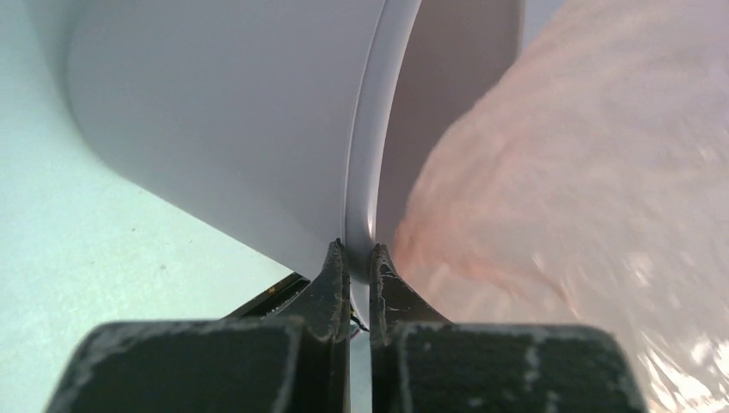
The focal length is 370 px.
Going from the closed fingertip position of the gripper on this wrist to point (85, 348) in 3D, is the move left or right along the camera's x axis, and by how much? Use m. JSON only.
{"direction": "left", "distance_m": 0.023}

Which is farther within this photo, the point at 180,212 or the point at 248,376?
the point at 180,212

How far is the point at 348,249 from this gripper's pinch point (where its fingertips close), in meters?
0.014

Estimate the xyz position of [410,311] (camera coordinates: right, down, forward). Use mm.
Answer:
(10, 23, 83)

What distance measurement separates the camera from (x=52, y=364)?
288 millimetres

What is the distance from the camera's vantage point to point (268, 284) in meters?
0.481

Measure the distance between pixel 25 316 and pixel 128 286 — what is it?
7.1 centimetres

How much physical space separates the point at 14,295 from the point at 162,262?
108mm

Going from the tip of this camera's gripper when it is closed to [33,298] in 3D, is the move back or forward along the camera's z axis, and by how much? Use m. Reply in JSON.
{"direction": "forward", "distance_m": 0.125}

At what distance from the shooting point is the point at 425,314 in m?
0.081

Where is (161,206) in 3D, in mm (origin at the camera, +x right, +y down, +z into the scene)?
(-197, -2, 352)

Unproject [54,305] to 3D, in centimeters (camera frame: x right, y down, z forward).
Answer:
(-24.3, 7.6, 28.5)

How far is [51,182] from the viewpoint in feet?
0.913

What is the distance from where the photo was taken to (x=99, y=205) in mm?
307

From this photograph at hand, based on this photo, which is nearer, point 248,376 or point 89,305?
point 248,376

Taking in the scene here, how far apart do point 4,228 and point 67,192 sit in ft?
0.145

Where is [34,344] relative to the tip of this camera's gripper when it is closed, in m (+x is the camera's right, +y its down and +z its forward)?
(-0.250, 0.086, 0.128)

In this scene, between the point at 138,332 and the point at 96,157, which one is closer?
the point at 138,332

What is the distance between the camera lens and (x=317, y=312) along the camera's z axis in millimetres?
81

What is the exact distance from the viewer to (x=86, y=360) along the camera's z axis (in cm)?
3.2

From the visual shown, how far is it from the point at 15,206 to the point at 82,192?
4.1 cm

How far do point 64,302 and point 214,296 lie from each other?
141mm

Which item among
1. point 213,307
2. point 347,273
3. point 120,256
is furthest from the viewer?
point 213,307

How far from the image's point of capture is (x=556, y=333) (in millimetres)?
33

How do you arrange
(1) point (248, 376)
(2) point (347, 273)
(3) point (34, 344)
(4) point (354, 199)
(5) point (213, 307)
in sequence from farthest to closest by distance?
(5) point (213, 307) > (3) point (34, 344) > (4) point (354, 199) > (2) point (347, 273) > (1) point (248, 376)

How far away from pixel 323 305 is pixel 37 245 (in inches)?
11.90

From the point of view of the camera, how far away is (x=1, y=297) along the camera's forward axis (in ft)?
0.851
